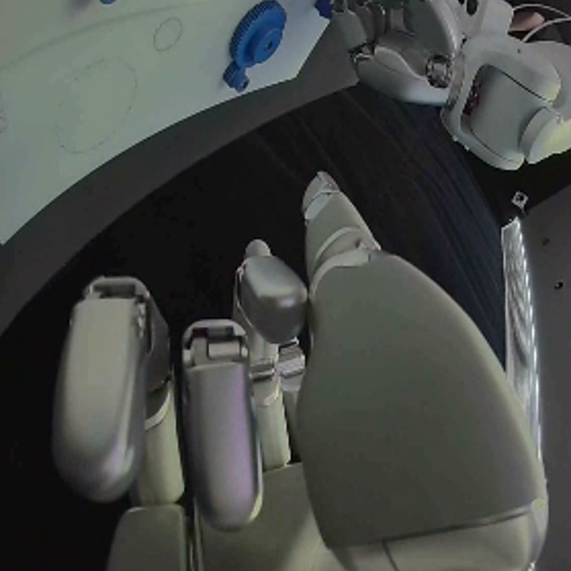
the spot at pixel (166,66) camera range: 186 millimetres
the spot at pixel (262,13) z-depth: 201 millimetres
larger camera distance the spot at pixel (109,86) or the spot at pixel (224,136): The spot at pixel (224,136)
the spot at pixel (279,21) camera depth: 219 millimetres
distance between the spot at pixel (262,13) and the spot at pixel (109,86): 136 millimetres
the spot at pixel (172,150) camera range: 305 millimetres
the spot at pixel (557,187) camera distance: 1741 millimetres
